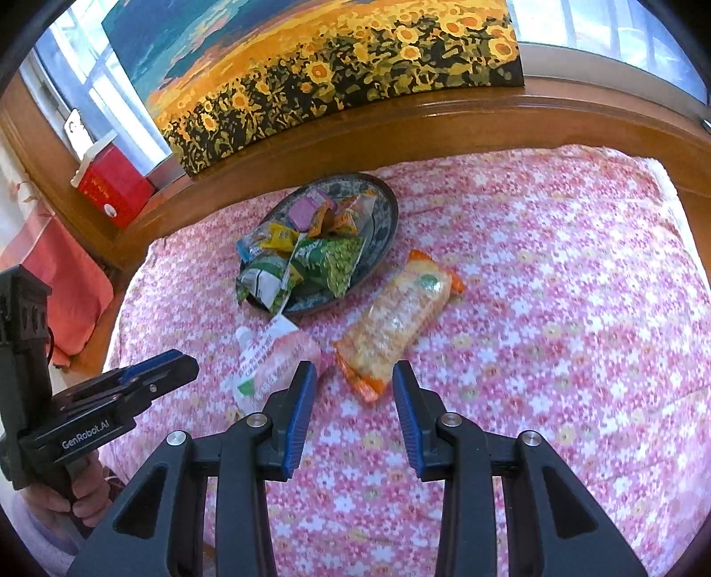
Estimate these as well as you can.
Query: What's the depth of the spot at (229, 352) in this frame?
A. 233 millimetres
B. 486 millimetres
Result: A. 233 millimetres
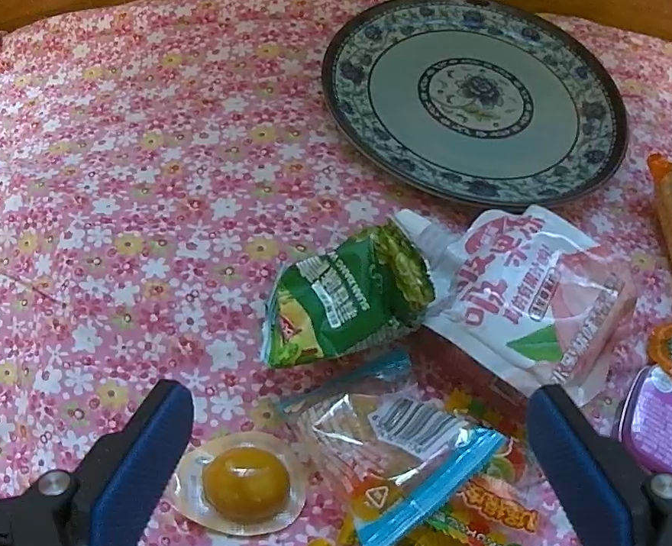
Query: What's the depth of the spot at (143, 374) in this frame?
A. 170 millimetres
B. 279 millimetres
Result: A. 170 millimetres
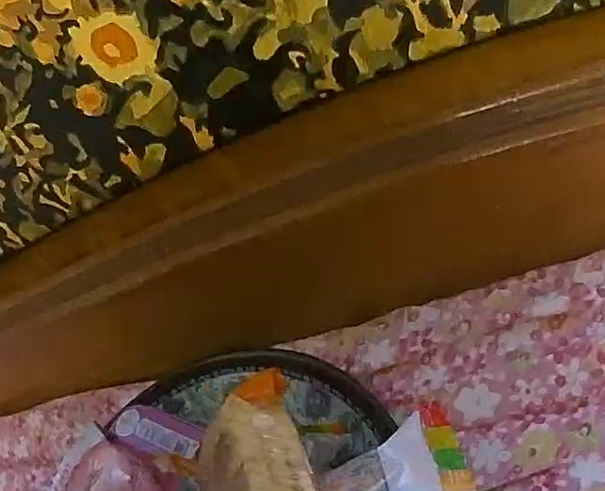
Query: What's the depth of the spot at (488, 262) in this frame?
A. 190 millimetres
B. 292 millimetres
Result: A. 190 millimetres
